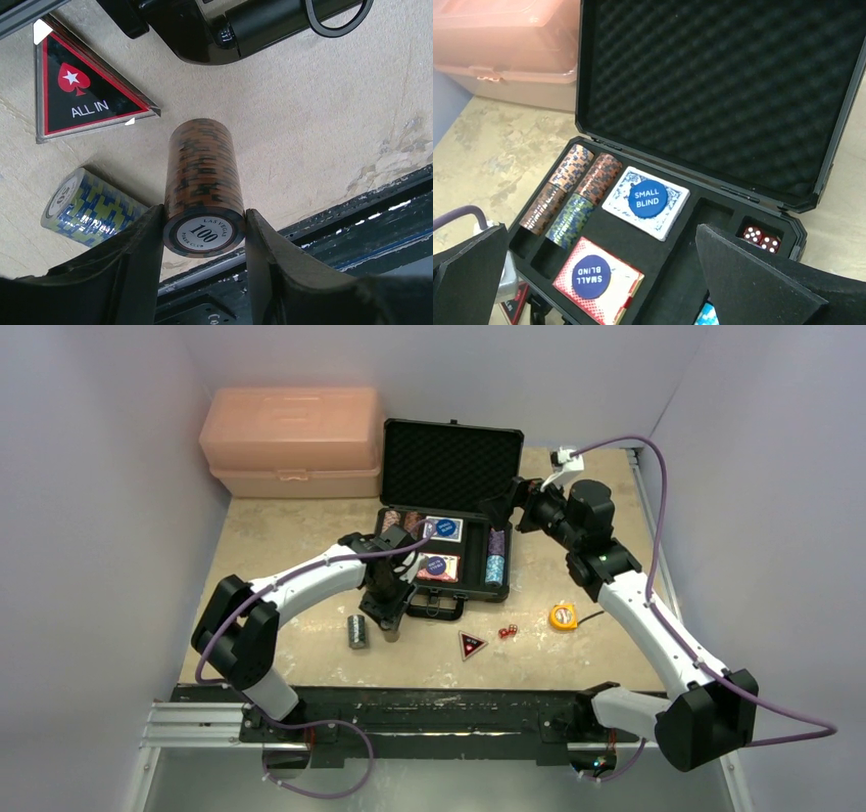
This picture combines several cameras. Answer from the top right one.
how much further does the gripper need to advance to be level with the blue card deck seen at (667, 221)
134 mm along the approach axis.
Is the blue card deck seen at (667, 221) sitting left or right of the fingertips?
Going by the photo, right.
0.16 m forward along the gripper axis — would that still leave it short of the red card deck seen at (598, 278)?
No.
